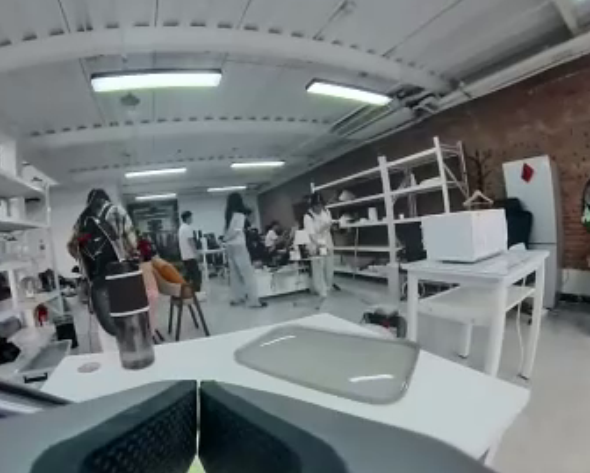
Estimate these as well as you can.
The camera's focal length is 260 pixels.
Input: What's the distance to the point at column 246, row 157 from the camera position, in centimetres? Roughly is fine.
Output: 525 cm
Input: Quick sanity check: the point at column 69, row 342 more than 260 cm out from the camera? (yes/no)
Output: no
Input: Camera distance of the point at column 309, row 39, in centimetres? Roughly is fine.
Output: 239 cm
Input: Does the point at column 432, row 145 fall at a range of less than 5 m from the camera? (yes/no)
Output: yes
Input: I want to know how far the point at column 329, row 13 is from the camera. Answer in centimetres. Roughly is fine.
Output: 206 cm
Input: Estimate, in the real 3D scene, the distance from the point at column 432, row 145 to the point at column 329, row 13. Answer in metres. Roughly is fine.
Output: 2.55 m
